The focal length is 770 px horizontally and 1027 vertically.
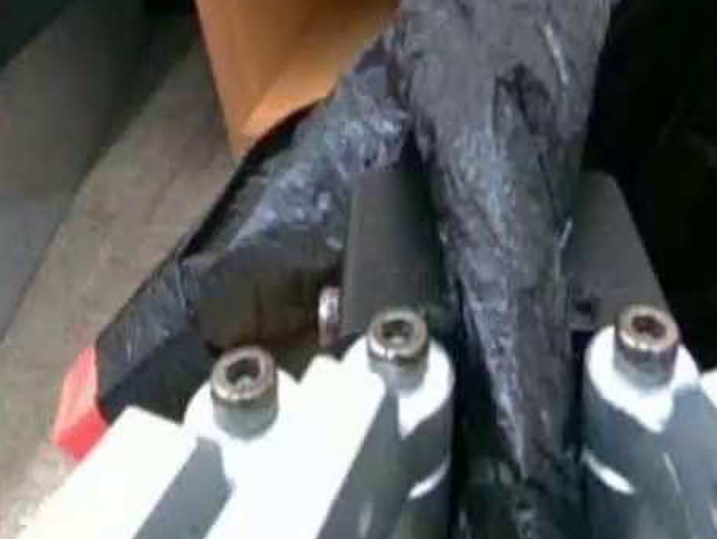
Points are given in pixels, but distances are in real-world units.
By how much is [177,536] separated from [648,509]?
54mm

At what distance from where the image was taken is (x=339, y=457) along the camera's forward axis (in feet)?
0.266

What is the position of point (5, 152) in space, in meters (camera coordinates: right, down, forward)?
(-0.313, -0.080, 0.696)

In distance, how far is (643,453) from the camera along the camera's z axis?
91mm

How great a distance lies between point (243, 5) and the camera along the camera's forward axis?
69.6 centimetres

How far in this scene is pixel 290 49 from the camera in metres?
0.777

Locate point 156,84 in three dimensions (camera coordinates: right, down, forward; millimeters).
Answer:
(-248, -173, 952)

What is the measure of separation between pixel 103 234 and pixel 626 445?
2.415 ft

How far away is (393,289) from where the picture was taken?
10.6 centimetres

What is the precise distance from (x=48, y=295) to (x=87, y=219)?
8.8cm

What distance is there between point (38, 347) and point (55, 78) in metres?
0.226

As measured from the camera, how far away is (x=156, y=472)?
8.2cm

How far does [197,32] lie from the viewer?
103.8 cm

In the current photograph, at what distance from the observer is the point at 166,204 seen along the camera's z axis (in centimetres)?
78.3

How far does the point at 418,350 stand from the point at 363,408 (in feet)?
0.043

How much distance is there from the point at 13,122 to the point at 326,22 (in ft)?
1.035

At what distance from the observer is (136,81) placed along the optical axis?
0.968m

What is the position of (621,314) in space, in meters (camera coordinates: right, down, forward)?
(0.034, 0.004, 0.099)
